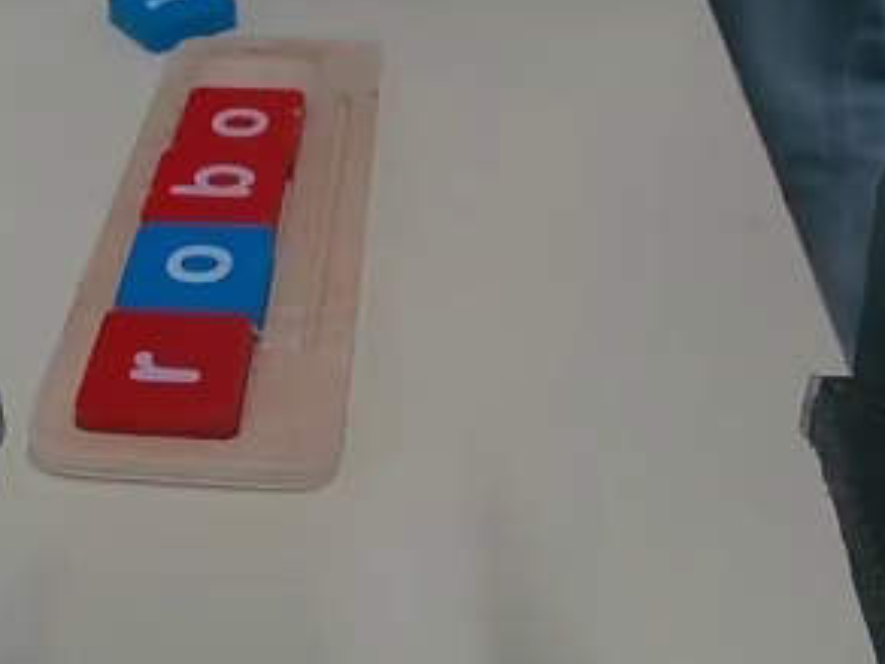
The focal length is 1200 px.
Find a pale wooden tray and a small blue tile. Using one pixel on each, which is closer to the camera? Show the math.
Pale wooden tray: pixel (289, 444), depth ≈ 20.5 cm
Small blue tile: pixel (189, 268), depth ≈ 23.4 cm
Depths: 20.5 < 23.4
Closer: pale wooden tray
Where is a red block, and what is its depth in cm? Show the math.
Location: (168, 374)
Edge pixels: (87, 371), (248, 379)
Apparent size = √((248 − 87)² + (379 − 371)²) = 161 px
True size ≈ 2.9 cm
Depth = focal length × true size / apparent size = 1200 × 2.9 / 161 = 21.6 cm
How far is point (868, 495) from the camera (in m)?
0.093
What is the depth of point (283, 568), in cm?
19.2
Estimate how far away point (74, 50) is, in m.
0.325
